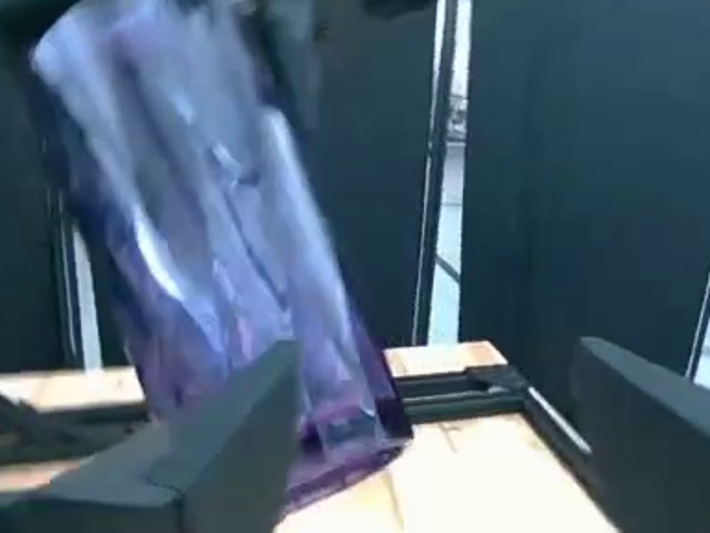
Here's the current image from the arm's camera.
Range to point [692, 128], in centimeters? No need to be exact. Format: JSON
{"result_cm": 147}

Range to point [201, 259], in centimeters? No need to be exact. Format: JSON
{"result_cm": 19}

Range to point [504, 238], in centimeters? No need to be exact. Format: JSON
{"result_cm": 148}

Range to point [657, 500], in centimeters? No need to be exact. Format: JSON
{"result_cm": 8}

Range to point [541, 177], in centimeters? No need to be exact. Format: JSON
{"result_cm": 143}

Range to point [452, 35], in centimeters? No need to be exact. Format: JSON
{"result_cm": 132}

